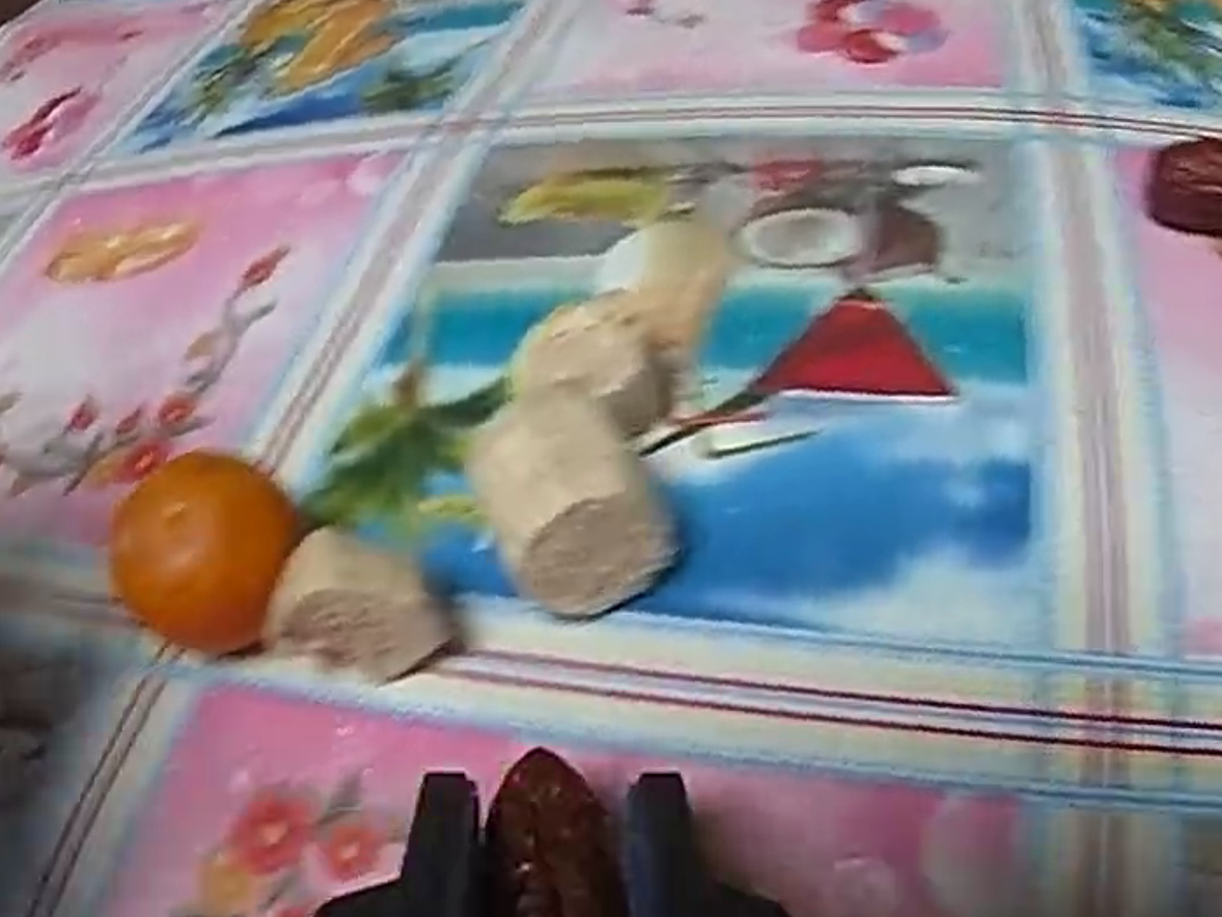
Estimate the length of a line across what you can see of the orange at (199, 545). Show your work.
Real size: about 3.0 cm
Edges: (164, 636), (234, 456)
Size in pixels = sqrt((234 - 164)^2 + (636 - 456)^2) = 193 px
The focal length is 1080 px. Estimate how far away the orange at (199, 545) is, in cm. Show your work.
Depth = focal length * real size / size in pixels = 1080 * 3.0 / 193 = 16.8 cm
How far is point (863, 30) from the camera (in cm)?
25.1
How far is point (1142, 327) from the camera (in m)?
0.166
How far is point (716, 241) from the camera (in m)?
0.205
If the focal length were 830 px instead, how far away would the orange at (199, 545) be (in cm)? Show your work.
Depth = focal length * real size / size in pixels = 830 * 3.0 / 193 = 12.9 cm
